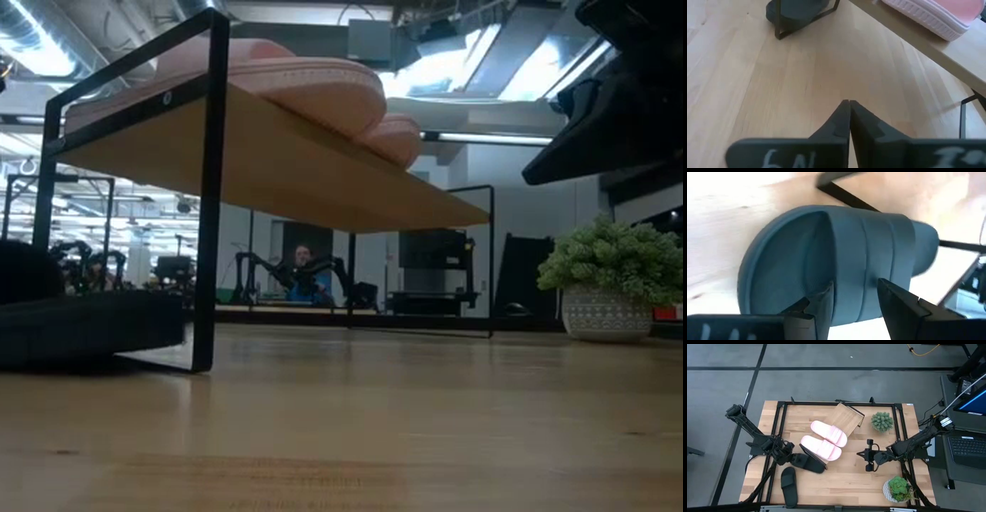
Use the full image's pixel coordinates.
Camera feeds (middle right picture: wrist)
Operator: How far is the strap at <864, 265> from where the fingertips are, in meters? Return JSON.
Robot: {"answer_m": 0.017}
